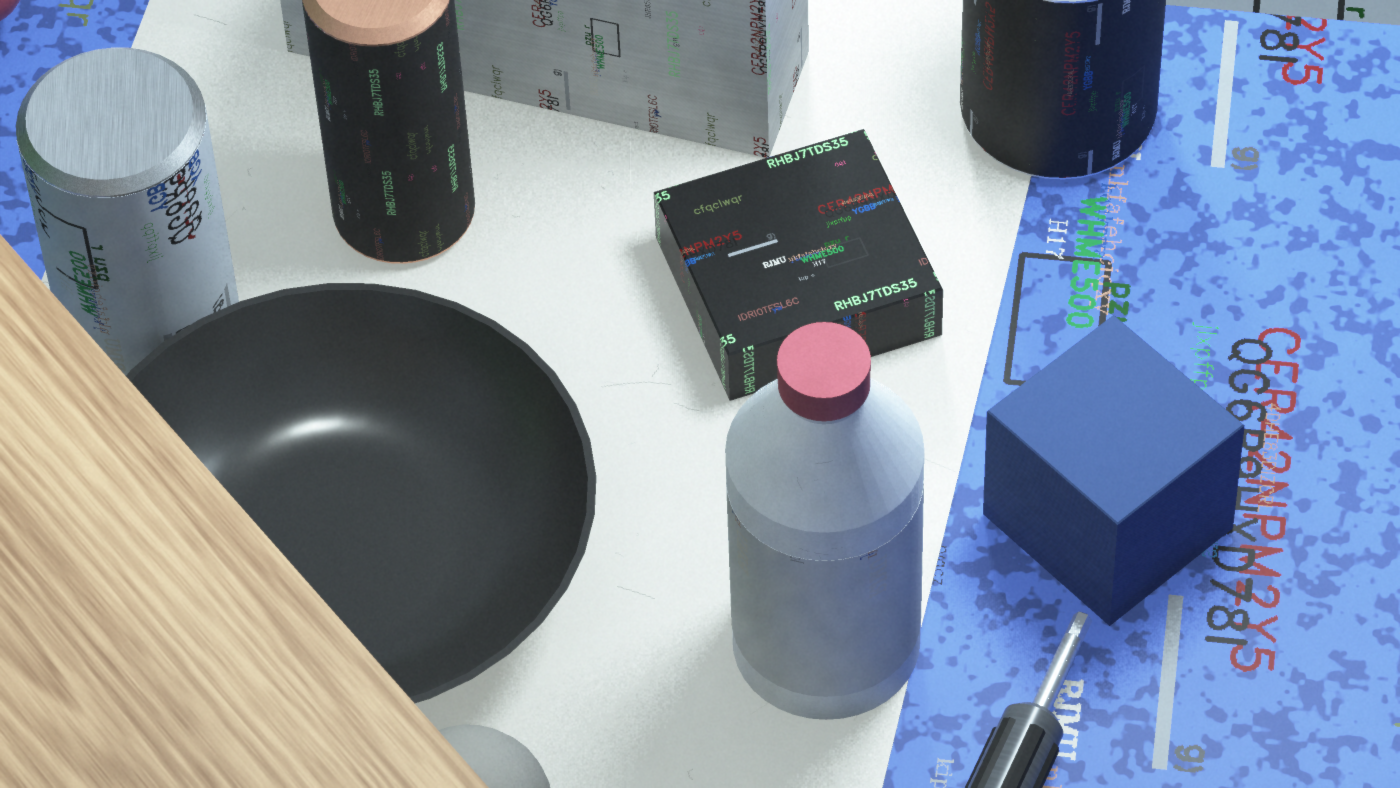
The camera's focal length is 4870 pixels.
What is the distance between the camera and the bottle? (in feet) Return JSON.
Answer:
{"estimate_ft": 5.2}
I'm curious how wide the bottle is. (in feet) Return JSON.
Answer:
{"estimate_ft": 0.2}
What is the real-world size of the can at (126, 198) at its longest? (in feet) Return JSON.
Answer:
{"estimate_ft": 0.4}
The can at (126, 198) — how wide is it in reality? (in feet) Return JSON.
Answer:
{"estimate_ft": 0.2}
I want to know how far the can at (126, 198) is from the bottle at (825, 531). (in feet) Return JSON.
Answer:
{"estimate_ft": 0.9}
